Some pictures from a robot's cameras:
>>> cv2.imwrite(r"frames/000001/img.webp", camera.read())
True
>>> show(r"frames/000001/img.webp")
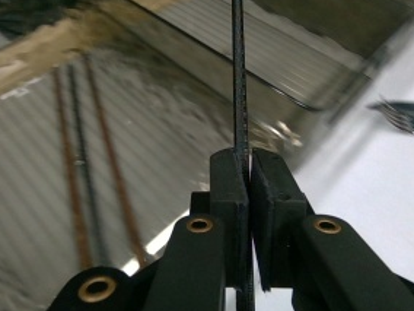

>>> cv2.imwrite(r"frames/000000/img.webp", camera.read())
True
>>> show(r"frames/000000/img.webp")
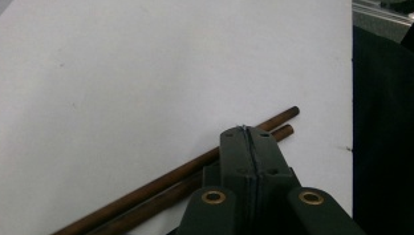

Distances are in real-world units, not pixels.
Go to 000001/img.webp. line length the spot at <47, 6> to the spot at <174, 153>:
18 cm
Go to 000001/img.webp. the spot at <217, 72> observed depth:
22 cm
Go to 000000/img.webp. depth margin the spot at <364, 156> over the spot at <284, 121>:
10 cm
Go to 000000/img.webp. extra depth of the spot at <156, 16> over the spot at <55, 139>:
4 cm
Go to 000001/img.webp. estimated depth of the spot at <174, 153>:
25 cm
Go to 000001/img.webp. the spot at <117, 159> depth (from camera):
25 cm
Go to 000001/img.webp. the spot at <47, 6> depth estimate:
28 cm
